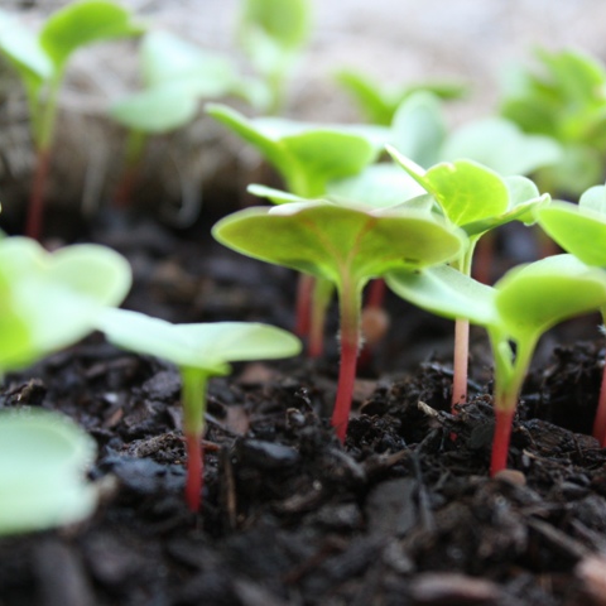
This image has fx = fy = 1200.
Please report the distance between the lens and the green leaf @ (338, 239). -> 14.8 centimeters
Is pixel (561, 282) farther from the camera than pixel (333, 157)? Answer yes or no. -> No
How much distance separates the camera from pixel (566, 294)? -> 13.5 centimeters
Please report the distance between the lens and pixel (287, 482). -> 15.2 centimeters
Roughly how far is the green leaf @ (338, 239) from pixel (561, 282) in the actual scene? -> 3.1 centimeters
